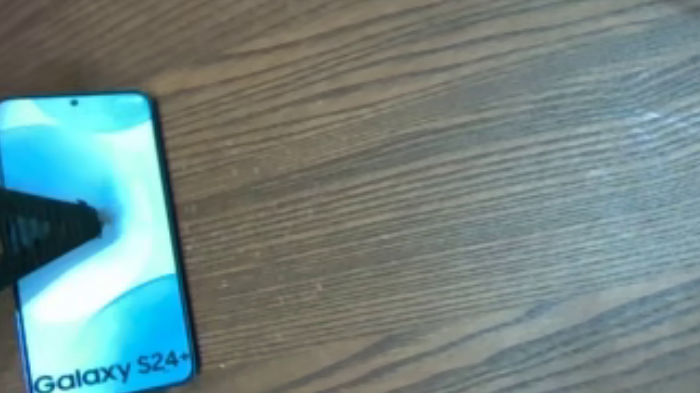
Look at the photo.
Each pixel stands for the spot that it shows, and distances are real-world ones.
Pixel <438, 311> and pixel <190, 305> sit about 0.14 m from each other.
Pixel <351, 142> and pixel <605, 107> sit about 0.12 m from each other.
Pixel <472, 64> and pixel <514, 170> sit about 0.05 m from each other.
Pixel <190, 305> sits 0.39 m from the camera.
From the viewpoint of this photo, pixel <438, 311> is 0.33 m away.
